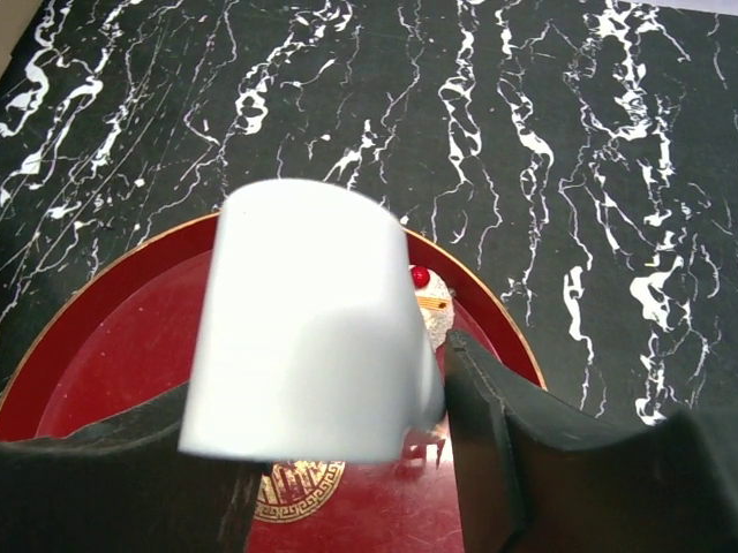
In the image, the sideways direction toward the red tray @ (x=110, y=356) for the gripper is left.
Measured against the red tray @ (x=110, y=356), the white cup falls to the right in the image.
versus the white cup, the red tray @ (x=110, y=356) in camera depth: farther
